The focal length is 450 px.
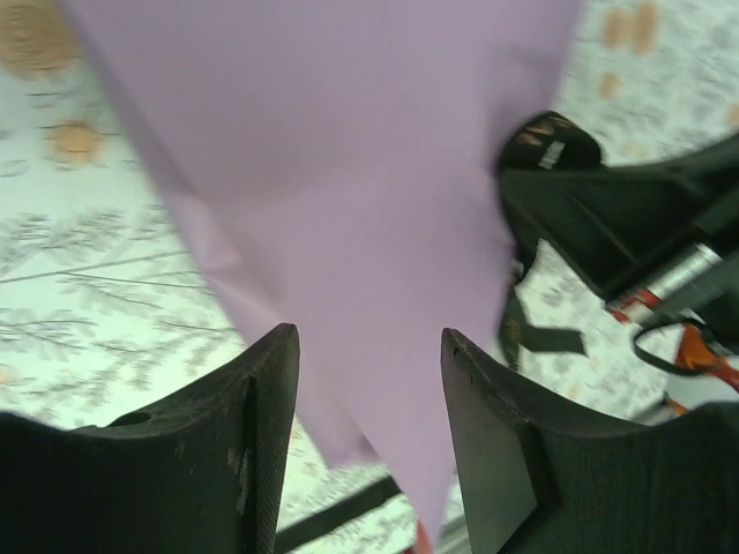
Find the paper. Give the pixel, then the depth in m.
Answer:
[348,173], 0.239 m

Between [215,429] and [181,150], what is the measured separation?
15.4cm

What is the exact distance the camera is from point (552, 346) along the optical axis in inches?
16.53

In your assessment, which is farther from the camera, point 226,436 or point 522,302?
point 522,302

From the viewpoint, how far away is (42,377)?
0.641ft

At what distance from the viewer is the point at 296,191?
0.229 m

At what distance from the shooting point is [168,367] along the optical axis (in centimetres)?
22.5

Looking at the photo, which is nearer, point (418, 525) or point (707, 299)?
point (707, 299)

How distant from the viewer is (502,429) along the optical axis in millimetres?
84

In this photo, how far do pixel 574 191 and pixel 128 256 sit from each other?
0.214m

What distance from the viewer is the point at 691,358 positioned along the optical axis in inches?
25.49

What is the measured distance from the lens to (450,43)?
0.815ft

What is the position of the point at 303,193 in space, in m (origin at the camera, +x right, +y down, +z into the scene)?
(-0.032, -0.043, 0.231)

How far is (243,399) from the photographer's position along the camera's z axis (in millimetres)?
95

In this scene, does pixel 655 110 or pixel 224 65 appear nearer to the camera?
pixel 224 65

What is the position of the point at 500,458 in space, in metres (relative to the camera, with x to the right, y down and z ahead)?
(0.026, 0.035, 0.087)

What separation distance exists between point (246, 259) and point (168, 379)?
0.072 m

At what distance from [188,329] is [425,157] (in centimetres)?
15.7
